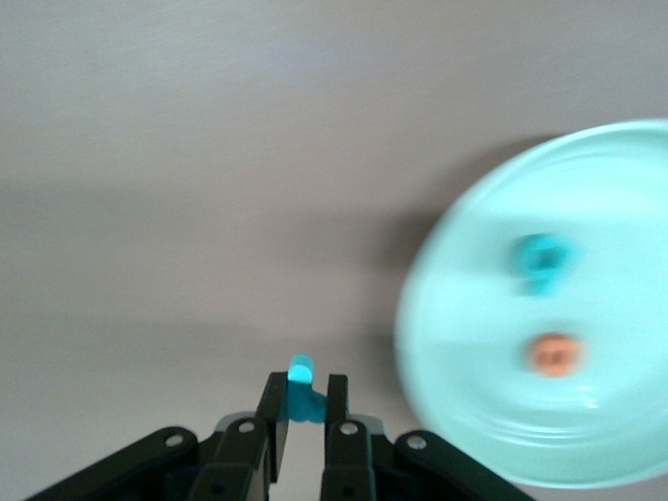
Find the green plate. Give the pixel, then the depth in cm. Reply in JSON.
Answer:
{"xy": [470, 416], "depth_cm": 23.0}

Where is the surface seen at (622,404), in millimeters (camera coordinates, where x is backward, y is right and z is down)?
(-233, 166, 89)

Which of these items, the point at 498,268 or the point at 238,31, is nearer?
the point at 238,31

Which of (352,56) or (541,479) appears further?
(541,479)

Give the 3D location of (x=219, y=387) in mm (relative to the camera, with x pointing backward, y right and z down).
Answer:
(-243, -71, 82)

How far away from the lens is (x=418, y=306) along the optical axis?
20.0 centimetres

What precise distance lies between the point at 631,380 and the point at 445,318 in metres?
0.119

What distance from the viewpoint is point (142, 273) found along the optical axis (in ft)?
0.735

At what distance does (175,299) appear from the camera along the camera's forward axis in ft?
0.747

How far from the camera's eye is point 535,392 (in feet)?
0.763

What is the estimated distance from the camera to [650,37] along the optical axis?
0.607ft

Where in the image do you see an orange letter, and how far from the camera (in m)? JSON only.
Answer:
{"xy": [552, 356], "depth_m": 0.221}

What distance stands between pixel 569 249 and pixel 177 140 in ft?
0.682

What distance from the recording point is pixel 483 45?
7.38 inches

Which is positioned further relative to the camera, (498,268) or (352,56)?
(498,268)

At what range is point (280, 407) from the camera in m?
0.136

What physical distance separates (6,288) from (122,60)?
14.6 cm

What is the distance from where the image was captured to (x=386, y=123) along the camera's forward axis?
0.198 metres

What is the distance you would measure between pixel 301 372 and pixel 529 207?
139mm

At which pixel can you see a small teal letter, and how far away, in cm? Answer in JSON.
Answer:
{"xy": [303, 387], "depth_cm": 14.7}
